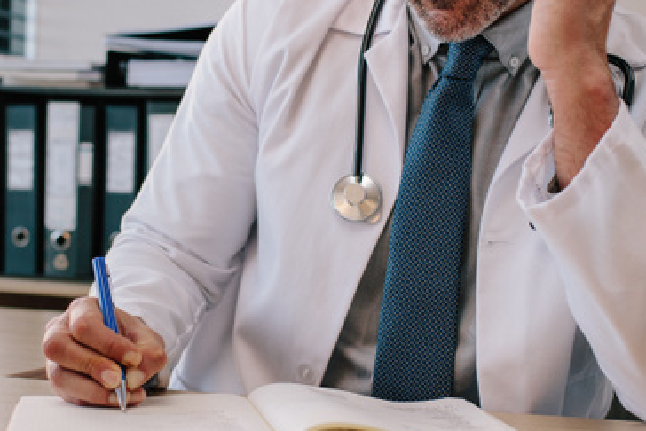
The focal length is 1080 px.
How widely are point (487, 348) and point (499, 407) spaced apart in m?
0.07

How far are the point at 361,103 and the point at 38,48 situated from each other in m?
1.84

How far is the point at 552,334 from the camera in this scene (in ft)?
4.25

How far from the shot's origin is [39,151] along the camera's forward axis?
236 centimetres

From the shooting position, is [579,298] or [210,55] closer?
[579,298]

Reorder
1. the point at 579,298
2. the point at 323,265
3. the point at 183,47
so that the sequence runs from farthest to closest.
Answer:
the point at 183,47 > the point at 323,265 > the point at 579,298

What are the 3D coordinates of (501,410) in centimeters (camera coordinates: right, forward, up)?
(21, 129, -23)

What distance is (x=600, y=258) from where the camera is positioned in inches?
42.8

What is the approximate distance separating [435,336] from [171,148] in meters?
0.51

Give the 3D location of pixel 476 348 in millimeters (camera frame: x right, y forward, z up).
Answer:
(181, 1299, -157)

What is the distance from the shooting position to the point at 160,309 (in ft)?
4.24

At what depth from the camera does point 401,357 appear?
49.6 inches

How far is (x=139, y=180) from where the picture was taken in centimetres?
232

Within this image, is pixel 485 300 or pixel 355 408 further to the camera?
pixel 485 300

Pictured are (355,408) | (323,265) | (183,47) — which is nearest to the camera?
(355,408)

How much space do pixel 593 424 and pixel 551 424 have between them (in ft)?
0.15

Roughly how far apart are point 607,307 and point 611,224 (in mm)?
85

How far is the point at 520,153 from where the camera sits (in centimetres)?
135

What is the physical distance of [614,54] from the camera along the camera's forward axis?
4.62 feet

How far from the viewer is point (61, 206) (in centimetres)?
235

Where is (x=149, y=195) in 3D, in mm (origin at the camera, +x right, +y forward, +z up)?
(-244, 1510, 27)

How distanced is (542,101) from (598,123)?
0.77 feet

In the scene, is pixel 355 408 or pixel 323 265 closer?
pixel 355 408
